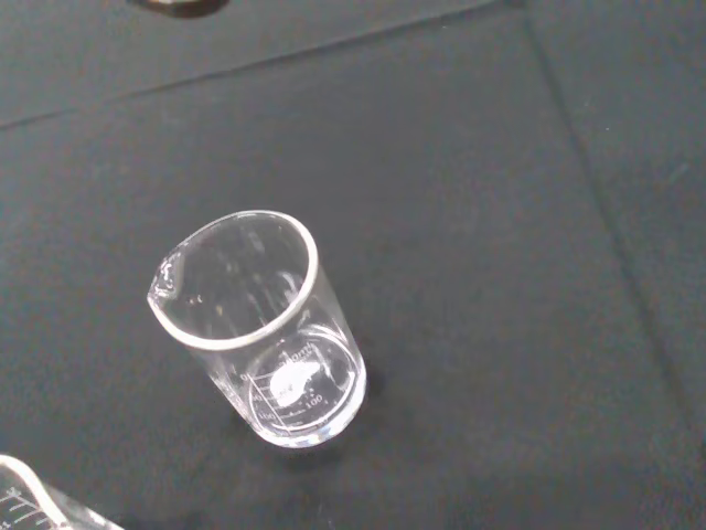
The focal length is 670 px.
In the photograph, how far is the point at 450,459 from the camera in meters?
0.296

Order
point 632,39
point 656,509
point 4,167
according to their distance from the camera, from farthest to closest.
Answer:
point 4,167 > point 632,39 > point 656,509

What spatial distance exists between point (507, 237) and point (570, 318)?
0.060 metres

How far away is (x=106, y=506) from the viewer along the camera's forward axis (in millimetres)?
322

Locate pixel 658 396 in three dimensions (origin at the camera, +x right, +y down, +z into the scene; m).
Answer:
(0.129, 0.056, 0.292)

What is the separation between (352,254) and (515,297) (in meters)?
0.096

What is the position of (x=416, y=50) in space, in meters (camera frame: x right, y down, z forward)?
(0.044, -0.157, 0.492)

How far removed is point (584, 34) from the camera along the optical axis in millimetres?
457

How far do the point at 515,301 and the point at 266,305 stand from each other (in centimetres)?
12.5

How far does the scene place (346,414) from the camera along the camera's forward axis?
31.1 centimetres

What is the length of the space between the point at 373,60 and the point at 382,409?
0.926 feet

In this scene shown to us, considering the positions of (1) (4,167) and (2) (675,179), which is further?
(1) (4,167)

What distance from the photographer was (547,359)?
1.032ft

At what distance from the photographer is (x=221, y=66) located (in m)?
0.538

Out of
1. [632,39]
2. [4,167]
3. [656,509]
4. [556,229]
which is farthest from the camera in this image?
[4,167]

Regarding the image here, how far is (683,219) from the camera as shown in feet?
1.134

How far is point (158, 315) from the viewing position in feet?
0.855

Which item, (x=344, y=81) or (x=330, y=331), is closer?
(x=330, y=331)

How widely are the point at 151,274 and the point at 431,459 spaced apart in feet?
0.692

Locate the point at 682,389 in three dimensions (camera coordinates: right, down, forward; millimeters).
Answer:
(140, 53, 291)

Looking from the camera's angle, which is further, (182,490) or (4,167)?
(4,167)

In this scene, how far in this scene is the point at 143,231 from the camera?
0.438 m

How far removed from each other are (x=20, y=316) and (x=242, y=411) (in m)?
0.201
